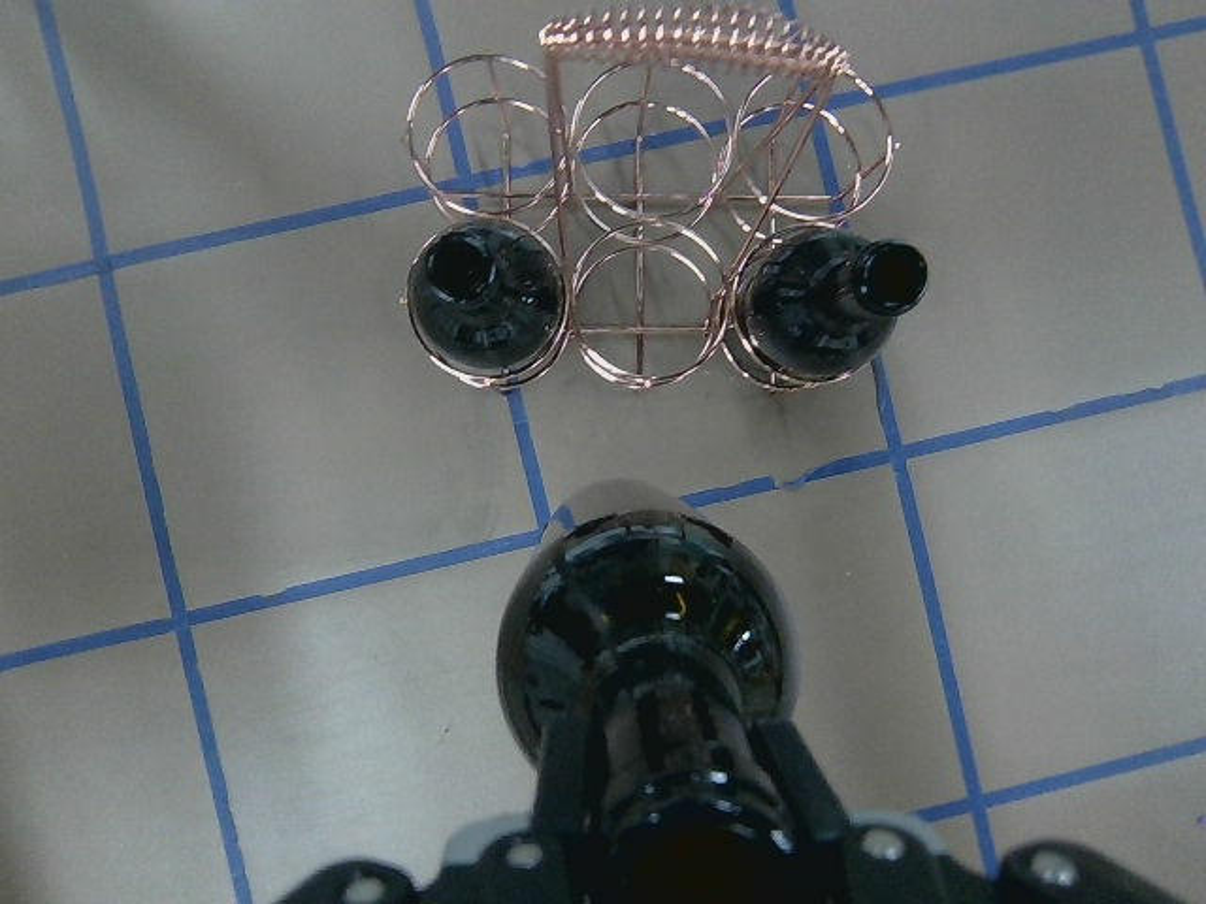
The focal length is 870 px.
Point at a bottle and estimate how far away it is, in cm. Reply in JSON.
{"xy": [483, 287], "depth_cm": 31.9}
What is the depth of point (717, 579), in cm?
19.3
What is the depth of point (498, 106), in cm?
57.0
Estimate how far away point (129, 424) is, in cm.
56.2
